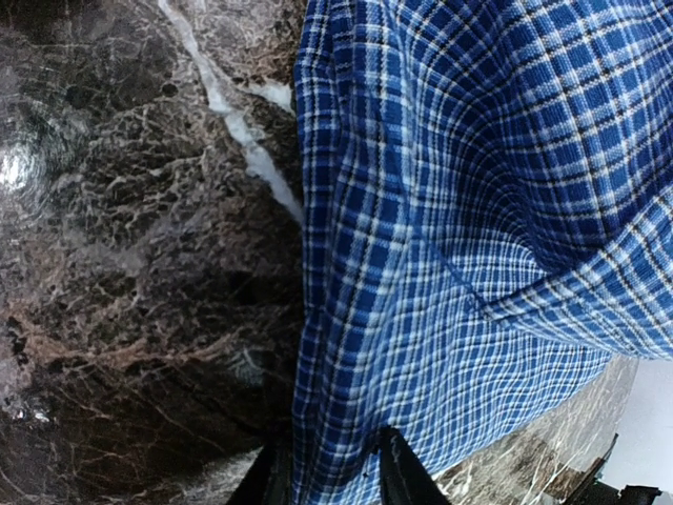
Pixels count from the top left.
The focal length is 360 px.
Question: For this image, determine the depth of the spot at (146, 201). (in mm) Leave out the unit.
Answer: 74

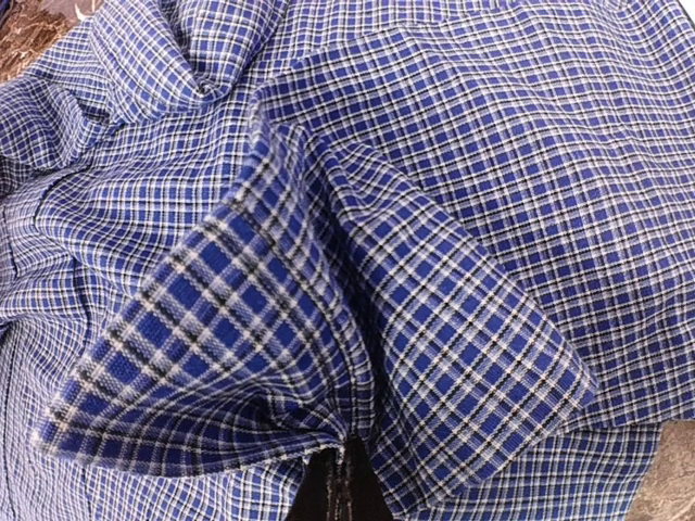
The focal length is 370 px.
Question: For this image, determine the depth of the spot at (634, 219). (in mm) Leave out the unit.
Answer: 93

